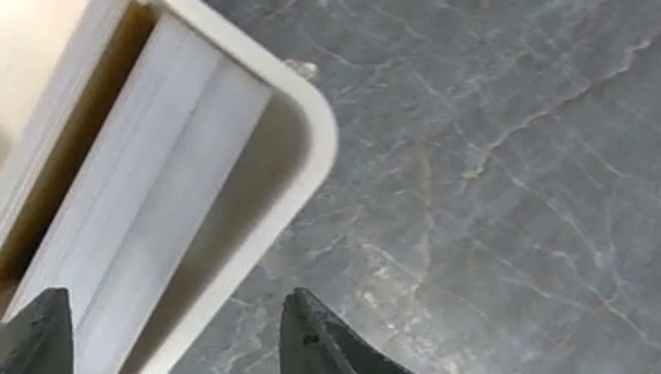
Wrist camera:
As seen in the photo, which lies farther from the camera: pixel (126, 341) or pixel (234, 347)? For pixel (126, 341) versus pixel (234, 347), the deeper object is pixel (234, 347).
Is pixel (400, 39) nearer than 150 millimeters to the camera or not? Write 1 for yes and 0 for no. 0
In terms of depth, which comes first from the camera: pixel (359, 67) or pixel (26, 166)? Comparing pixel (359, 67) with pixel (26, 166), the nearer to the camera is pixel (26, 166).
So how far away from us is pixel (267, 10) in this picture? Relative to the camera, pixel (267, 10) sits at a depth of 239 millimeters.
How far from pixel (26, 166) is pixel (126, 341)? The distance separating pixel (126, 341) and pixel (26, 166) is roughly 47 millimeters.
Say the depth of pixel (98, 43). The camera sees pixel (98, 43) at a depth of 179 millimeters.
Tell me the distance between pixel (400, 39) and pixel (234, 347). A string stretched from pixel (400, 39) to pixel (234, 347) would measure 103 millimeters.
